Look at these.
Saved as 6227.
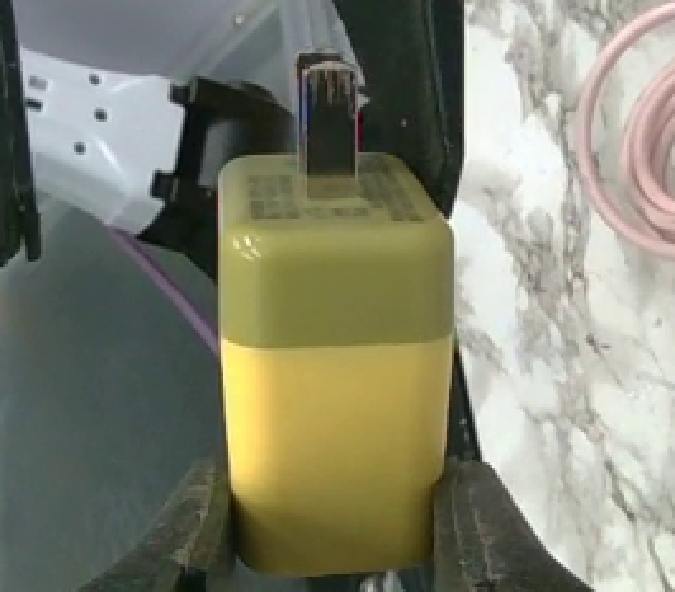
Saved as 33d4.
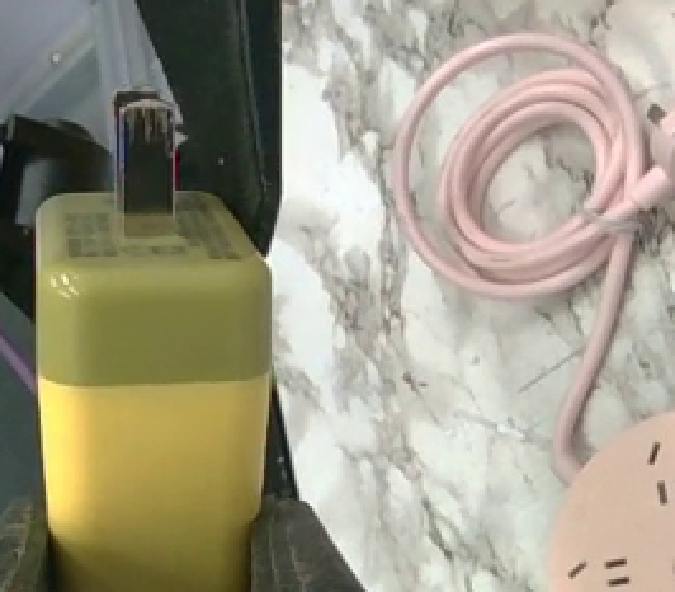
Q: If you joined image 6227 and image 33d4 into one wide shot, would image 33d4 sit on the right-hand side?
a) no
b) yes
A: b)
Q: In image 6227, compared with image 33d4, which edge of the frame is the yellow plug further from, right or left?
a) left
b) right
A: a)
